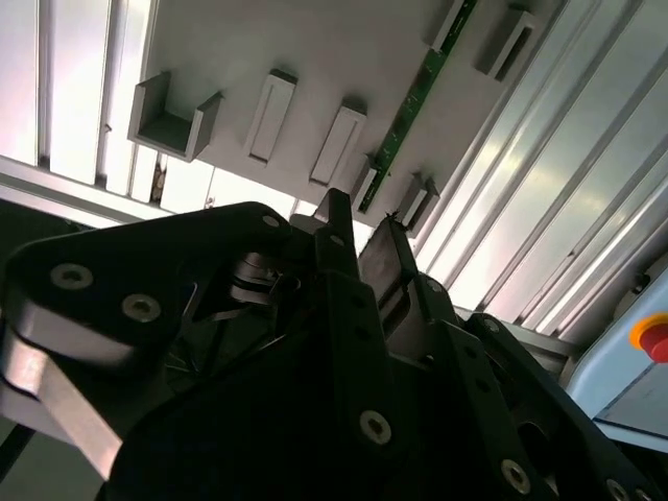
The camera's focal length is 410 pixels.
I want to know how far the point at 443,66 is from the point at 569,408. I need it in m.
Approx. 0.187 m.

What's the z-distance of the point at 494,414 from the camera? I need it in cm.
Approx. 7.6 cm.

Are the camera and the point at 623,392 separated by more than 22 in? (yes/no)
No.

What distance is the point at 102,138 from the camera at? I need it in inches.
Approx. 11.1 in.

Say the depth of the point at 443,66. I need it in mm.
Approx. 223 mm.

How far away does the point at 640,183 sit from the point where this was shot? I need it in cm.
Approx. 29.1 cm.

